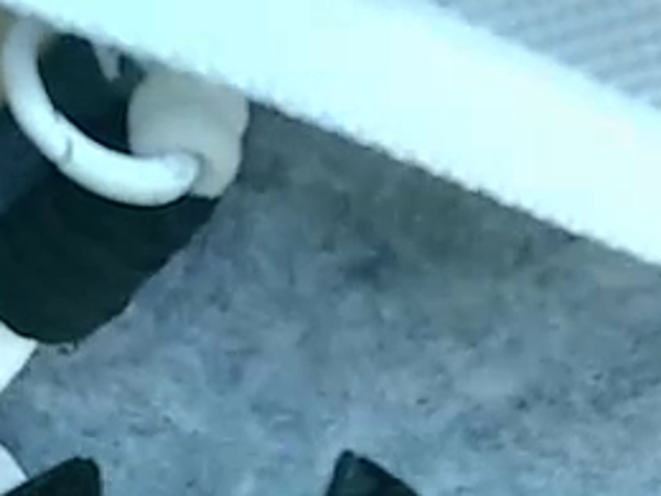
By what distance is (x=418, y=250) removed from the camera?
5.66 inches

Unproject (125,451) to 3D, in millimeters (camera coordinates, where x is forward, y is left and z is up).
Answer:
(155, 28, -28)

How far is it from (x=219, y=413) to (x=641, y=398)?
0.056 m

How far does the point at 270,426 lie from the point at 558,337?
0.039 m

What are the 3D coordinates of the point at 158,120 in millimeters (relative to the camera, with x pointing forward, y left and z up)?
(124, 19, 14)

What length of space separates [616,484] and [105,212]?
0.281 feet

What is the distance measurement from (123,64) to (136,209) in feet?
0.053

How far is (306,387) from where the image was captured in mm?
153

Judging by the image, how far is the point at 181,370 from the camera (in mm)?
149

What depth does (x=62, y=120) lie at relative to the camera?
0.386 feet

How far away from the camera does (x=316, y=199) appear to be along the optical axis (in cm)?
13.9

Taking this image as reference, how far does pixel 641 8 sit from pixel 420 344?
4.9 cm

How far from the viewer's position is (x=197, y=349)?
14.8 cm

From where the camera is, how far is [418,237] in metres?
0.143

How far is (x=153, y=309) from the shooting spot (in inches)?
5.67

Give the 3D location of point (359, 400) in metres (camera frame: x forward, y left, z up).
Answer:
(0.154, -0.004, -0.020)

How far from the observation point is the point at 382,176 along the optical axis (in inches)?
5.44
